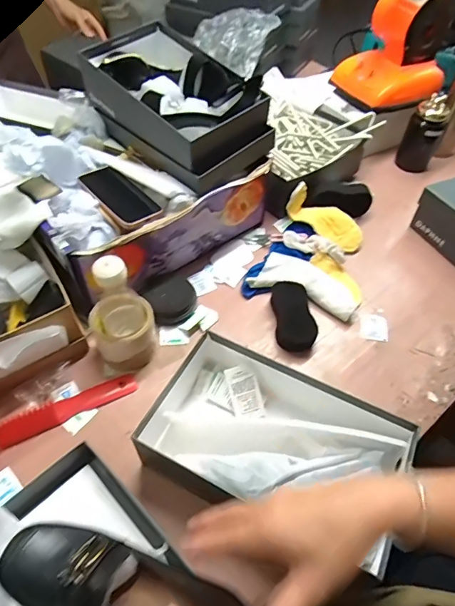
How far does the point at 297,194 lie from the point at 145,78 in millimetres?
346

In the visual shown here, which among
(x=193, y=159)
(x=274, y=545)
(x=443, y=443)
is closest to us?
(x=274, y=545)

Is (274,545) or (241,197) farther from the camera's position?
(241,197)

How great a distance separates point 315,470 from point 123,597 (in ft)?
0.785

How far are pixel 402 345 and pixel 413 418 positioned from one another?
0.415 feet

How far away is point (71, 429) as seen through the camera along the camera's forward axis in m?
0.574

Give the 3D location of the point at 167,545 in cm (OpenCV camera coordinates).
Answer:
(-6.7, 27.3, 46.8)

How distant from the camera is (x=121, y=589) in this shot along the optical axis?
0.374 meters

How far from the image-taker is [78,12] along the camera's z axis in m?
1.087

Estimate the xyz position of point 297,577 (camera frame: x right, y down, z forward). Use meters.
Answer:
(0.049, 0.191, 0.290)

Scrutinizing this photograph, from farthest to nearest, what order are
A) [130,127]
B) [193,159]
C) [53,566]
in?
[130,127] > [193,159] > [53,566]

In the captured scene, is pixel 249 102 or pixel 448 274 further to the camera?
pixel 448 274

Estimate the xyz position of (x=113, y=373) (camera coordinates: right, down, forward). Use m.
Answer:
(-0.175, 0.107, 0.635)

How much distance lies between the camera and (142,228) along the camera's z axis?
630 millimetres

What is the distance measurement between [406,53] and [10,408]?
39.86 inches

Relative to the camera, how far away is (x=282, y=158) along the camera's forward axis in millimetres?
821

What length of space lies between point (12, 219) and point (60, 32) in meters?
0.783

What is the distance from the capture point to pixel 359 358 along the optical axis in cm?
65.2

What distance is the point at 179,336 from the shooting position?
2.219ft

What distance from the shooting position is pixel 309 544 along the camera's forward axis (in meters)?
0.297

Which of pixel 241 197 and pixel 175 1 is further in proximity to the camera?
pixel 175 1

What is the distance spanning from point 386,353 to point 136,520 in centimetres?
43.7

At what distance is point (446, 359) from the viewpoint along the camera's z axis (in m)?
0.653
